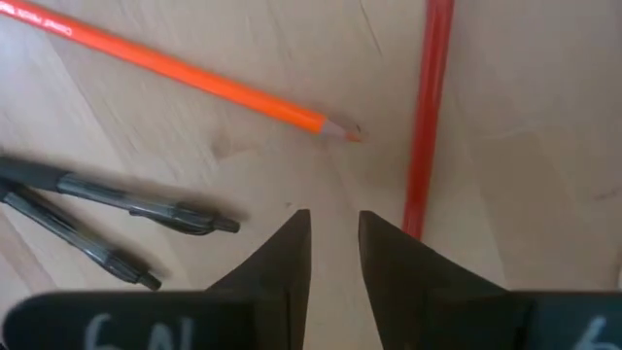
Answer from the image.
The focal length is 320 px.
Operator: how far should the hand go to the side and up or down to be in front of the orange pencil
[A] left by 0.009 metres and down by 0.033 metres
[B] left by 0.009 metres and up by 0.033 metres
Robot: [B]
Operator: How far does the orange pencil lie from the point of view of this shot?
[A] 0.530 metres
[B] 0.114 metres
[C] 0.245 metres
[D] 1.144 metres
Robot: [B]
